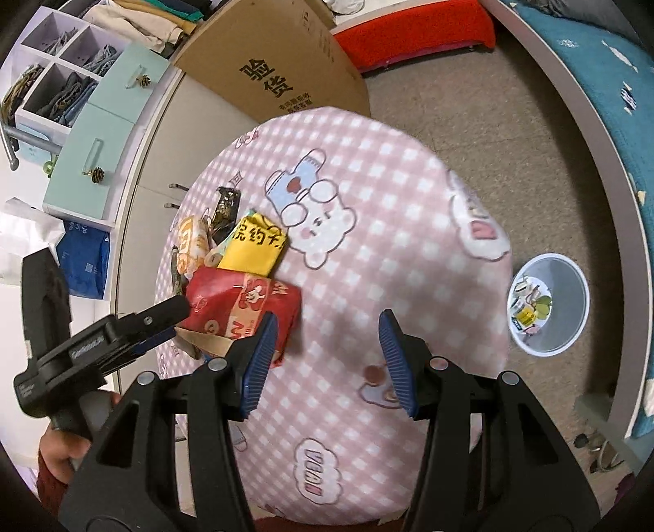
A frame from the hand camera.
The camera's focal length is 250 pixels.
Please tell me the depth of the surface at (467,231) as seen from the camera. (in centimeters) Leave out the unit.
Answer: 16.6
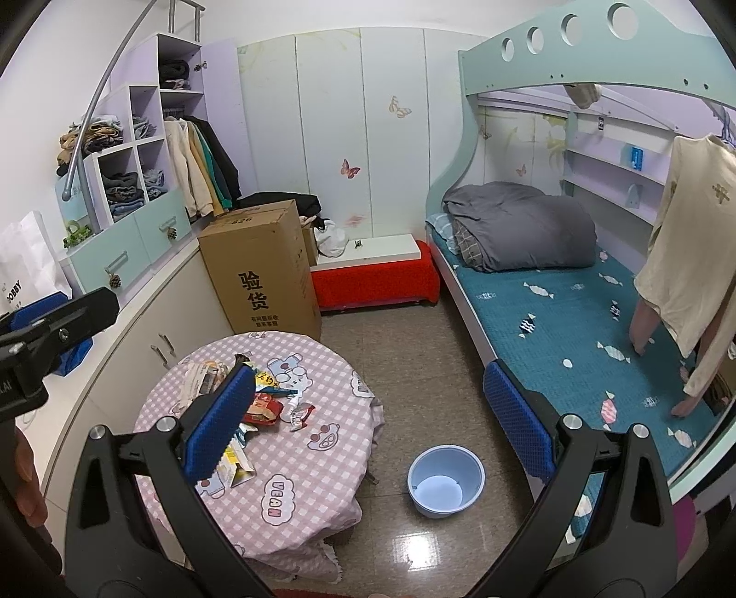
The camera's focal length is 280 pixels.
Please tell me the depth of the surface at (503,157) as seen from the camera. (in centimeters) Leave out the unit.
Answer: 166.9
